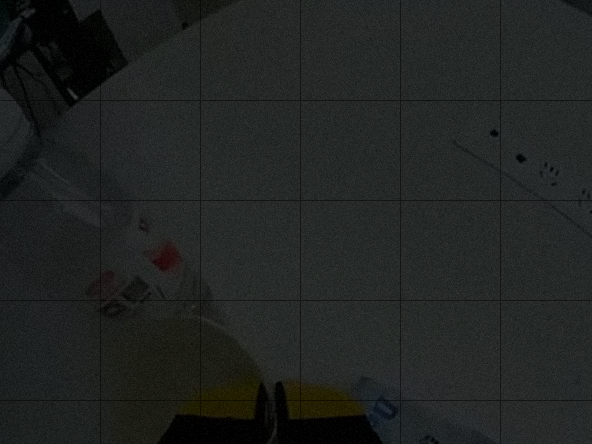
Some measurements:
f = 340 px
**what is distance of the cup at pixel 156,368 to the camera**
Along the camera's viewing axis, the cup at pixel 156,368 is 11.5 cm out.

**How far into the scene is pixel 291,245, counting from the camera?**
The distance from the camera to pixel 291,245 comes out to 23.0 cm.

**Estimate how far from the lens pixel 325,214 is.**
Pixel 325,214 has a depth from the camera of 24.0 cm.

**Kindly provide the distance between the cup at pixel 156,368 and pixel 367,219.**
The cup at pixel 156,368 and pixel 367,219 sit about 16.6 cm from each other.

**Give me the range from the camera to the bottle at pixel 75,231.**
The bottle at pixel 75,231 has a depth from the camera of 10.1 cm.

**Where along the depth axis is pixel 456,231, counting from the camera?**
From the look of it, pixel 456,231 is 21.7 cm from the camera.

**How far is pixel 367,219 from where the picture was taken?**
Measured from the camera, pixel 367,219 is 23.3 cm away.

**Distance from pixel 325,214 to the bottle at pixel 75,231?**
The estimated distance from pixel 325,214 to the bottle at pixel 75,231 is 16.9 cm.

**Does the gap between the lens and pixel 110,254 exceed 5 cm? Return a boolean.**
True

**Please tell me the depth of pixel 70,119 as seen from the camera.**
The estimated depth of pixel 70,119 from the camera is 39.3 cm.

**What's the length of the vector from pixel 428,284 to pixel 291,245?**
The straight-line distance between pixel 428,284 and pixel 291,245 is 9.4 cm.

